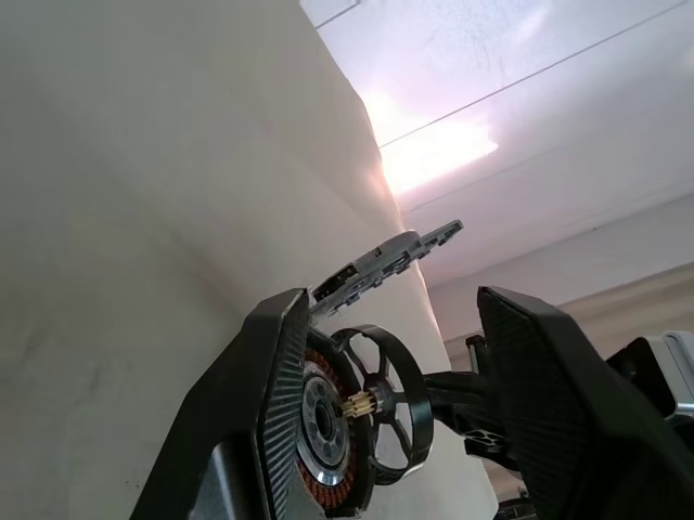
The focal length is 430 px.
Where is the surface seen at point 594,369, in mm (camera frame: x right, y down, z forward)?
(39, 17, 65)

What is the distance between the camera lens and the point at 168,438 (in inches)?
2.41

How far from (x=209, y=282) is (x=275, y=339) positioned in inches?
5.43

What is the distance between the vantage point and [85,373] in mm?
130

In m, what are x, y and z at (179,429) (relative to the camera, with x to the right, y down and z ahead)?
(-0.024, 0.025, 0.062)

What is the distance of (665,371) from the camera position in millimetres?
200

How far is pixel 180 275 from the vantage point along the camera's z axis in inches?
7.20

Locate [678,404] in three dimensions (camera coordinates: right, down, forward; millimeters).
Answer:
(153, 66, 193)

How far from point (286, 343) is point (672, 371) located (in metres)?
0.210

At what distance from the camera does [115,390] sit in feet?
0.450

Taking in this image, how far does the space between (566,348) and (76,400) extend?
13.2 centimetres

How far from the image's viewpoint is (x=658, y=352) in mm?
207

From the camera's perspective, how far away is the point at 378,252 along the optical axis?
186mm

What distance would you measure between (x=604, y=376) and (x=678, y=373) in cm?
18.3

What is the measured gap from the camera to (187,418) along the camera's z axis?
63 millimetres

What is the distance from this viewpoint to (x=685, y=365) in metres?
0.201
